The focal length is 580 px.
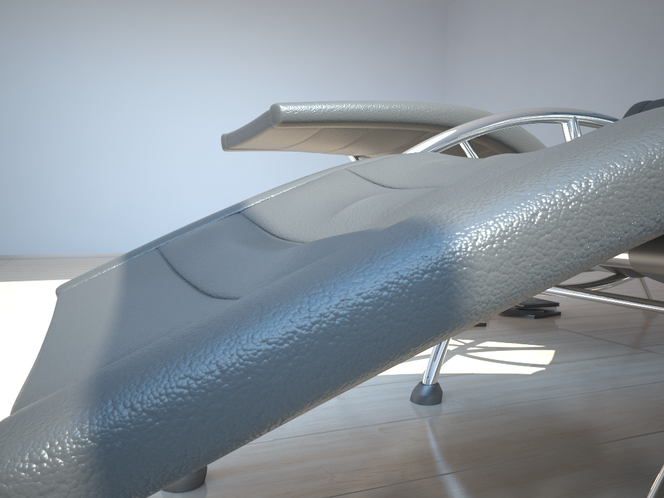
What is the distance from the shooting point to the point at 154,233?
576 cm

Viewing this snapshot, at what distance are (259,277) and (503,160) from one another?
36 cm

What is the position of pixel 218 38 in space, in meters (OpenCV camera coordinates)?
(-1.16, -2.16, 5.89)

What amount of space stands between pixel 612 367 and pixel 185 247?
1.43 metres

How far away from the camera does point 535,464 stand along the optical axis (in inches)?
40.4

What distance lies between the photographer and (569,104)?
17.0 ft

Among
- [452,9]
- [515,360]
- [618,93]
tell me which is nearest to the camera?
[515,360]

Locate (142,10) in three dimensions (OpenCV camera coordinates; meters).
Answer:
(-1.84, -2.33, 5.60)

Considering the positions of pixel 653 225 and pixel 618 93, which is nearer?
pixel 653 225

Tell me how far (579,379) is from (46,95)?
532 cm

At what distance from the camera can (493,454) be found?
3.50ft

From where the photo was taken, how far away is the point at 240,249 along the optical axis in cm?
57

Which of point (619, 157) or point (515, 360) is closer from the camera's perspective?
point (619, 157)

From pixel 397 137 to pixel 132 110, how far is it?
4.76 meters

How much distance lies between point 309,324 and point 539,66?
19.4 feet

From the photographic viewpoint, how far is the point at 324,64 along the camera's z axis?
6.35 meters

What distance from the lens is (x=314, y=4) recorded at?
6.27 meters

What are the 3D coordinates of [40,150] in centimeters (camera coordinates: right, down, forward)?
(-270, -92, 533)

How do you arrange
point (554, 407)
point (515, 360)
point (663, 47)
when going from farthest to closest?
point (663, 47) > point (515, 360) > point (554, 407)

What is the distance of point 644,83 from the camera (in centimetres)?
448

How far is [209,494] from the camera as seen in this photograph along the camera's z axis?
911 millimetres

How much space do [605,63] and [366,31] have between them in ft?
8.90

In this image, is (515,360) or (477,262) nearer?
(477,262)
